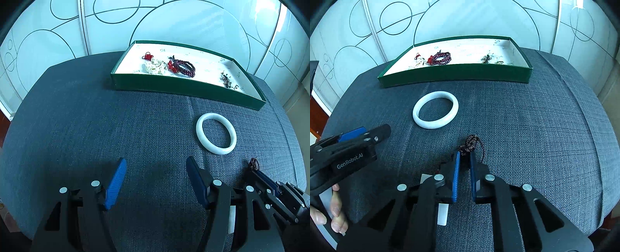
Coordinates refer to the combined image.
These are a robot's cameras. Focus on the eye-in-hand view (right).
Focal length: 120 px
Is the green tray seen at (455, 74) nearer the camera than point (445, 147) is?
Nope

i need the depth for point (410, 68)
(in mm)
263 millimeters

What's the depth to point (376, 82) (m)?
0.275 meters

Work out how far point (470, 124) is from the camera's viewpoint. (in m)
0.155 meters

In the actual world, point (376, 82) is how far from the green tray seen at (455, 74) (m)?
0.270 meters

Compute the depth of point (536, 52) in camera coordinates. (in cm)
28.7 centimeters

